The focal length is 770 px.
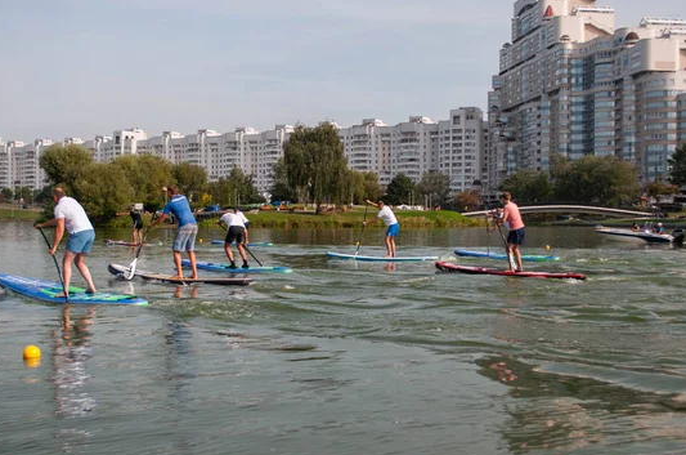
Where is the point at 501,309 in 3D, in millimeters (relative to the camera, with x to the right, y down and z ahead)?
(3376, 1757, 16362)

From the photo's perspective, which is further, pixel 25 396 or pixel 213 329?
pixel 213 329

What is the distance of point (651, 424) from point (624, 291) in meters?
12.2

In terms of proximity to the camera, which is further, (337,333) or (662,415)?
(337,333)

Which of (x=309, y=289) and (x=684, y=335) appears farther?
(x=309, y=289)

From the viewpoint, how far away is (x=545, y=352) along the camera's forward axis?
11.9 metres

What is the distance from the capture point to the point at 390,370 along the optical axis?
1066 centimetres

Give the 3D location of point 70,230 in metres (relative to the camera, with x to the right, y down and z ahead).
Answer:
(-5.85, 0.06, 16.38)

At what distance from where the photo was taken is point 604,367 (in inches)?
425

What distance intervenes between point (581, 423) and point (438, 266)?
16570 millimetres

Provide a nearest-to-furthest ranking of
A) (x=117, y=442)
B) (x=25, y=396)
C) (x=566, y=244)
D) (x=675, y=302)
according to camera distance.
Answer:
(x=117, y=442) < (x=25, y=396) < (x=675, y=302) < (x=566, y=244)

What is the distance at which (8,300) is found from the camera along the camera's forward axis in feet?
57.8

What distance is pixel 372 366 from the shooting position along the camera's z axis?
10.9 meters

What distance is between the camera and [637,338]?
516 inches

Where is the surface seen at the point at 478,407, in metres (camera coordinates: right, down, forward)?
(1.56, 2.07, 8.83)

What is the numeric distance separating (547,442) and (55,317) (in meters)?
10.8

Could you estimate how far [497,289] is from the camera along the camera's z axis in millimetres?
20038

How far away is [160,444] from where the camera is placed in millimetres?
7523

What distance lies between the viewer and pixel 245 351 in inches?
470

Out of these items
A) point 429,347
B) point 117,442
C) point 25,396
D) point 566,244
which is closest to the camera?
point 117,442

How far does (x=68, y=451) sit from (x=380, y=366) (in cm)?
480

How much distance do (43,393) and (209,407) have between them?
2.19 meters

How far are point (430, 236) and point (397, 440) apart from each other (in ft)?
192
